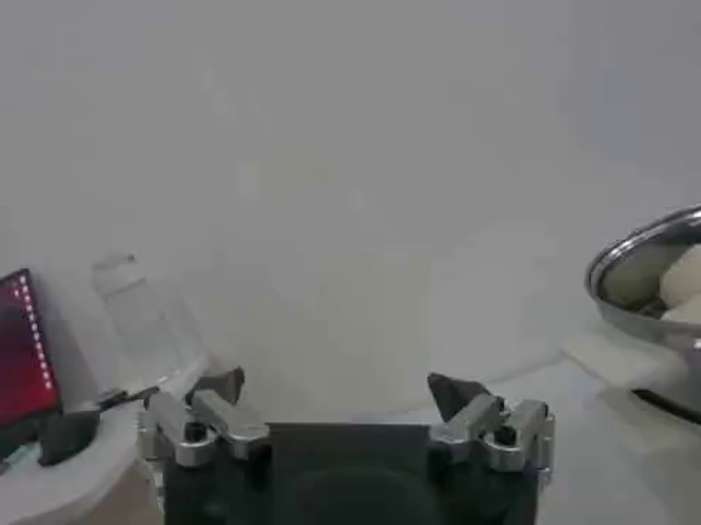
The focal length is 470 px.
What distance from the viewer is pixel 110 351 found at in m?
0.79

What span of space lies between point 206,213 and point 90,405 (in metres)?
0.36

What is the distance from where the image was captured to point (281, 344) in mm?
770

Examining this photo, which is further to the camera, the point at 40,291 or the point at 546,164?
the point at 40,291

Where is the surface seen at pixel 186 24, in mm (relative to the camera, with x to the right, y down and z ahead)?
(-243, -352, 677)

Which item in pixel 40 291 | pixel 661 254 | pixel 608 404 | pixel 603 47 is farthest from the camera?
pixel 40 291

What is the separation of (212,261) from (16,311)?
1.172 feet

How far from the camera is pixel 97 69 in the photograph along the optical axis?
69.8 cm

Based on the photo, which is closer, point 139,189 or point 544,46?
point 544,46

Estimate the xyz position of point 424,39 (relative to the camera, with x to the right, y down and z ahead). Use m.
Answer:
(0.101, -0.309, 0.659)

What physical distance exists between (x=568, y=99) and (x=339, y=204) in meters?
0.35

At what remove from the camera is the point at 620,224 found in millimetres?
705

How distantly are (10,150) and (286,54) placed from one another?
1.593ft

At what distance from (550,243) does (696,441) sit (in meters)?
0.41

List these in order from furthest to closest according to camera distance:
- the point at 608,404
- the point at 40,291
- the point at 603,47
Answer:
the point at 40,291, the point at 603,47, the point at 608,404

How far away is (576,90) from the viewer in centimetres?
66.4

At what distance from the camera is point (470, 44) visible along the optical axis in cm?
65.7

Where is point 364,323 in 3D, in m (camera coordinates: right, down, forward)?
(0.021, 0.096, 0.754)

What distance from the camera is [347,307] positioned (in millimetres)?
750

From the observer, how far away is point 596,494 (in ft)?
1.62

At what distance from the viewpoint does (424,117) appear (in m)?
0.68

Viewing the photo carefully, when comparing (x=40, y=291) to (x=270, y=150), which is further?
(x=40, y=291)

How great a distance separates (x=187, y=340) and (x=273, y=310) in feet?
0.53
